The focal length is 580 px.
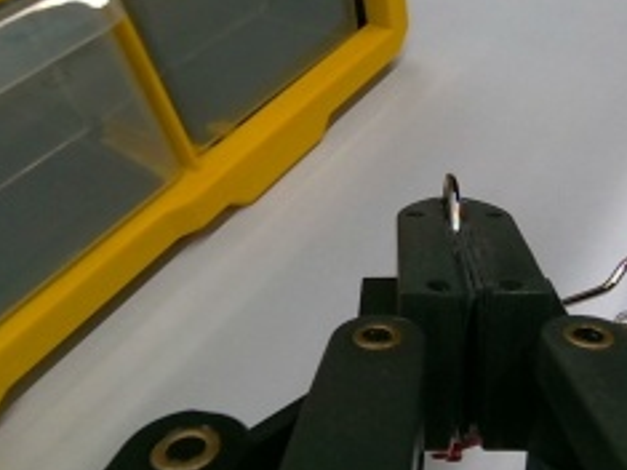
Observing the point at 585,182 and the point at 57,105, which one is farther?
the point at 585,182

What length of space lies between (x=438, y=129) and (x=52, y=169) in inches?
6.13

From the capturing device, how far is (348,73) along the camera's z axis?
27.0 centimetres

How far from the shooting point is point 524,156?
23.9 cm

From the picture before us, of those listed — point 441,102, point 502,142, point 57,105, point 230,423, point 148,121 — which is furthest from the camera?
point 441,102

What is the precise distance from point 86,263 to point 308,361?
8.5 cm

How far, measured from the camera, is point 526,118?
0.26 m

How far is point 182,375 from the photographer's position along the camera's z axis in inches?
8.01

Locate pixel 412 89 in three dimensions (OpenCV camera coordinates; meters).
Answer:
(0.050, -0.073, 0.289)

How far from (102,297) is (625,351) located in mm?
190

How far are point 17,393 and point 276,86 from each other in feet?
0.50

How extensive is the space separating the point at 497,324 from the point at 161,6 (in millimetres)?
173

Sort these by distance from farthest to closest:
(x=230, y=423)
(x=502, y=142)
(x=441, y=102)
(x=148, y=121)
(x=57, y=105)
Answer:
(x=441, y=102), (x=502, y=142), (x=148, y=121), (x=57, y=105), (x=230, y=423)

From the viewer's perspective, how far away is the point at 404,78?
0.30 meters

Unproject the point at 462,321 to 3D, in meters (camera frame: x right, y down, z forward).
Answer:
(0.022, 0.013, 0.082)

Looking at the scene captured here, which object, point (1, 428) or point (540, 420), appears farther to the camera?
point (1, 428)

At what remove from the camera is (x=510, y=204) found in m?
0.22

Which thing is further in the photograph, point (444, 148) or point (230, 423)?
point (444, 148)

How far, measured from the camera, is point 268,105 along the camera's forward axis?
0.849 ft

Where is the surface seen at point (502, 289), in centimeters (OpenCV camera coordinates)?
(2.7, 0.8, 8.0)

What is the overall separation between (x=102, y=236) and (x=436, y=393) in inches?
6.60

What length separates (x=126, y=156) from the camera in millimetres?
219

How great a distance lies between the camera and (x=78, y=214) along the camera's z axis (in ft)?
0.70
